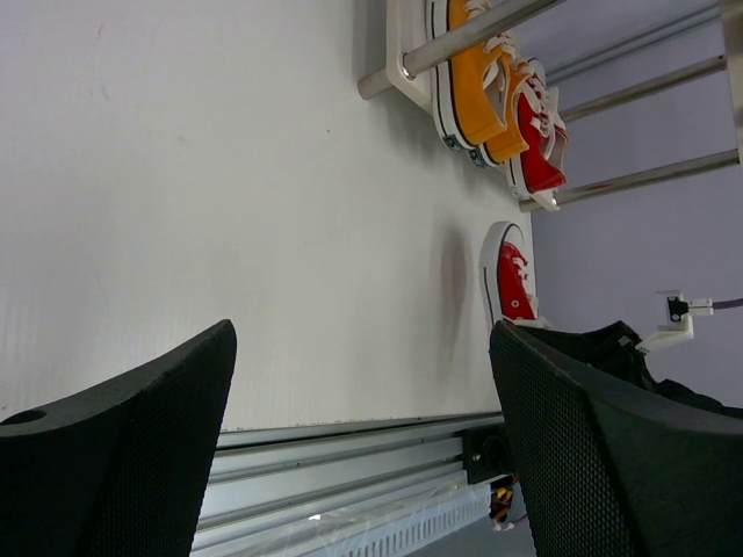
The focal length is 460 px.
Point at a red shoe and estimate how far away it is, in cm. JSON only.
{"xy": [504, 266], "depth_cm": 55.6}
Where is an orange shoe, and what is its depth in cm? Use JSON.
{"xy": [473, 76], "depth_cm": 50.3}
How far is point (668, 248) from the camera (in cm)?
83.1
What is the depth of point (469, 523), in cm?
58.5
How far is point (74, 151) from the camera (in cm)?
28.6
